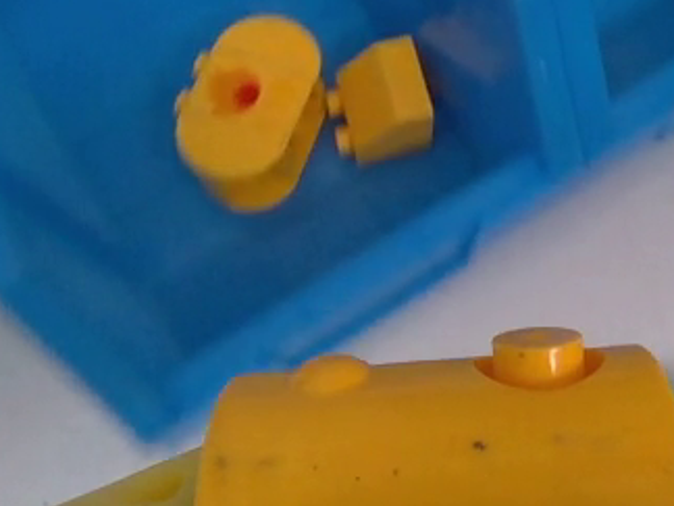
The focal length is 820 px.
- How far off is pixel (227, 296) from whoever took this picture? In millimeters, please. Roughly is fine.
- Approximately 299 mm.
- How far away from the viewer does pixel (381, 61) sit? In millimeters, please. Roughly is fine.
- Approximately 284 mm.
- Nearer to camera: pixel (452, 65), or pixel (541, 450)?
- Pixel (541, 450).
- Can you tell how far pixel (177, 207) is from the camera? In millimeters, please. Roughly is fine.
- Approximately 309 mm.
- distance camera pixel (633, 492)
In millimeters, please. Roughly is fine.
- Approximately 69 mm.
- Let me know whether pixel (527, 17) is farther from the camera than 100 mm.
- Yes.
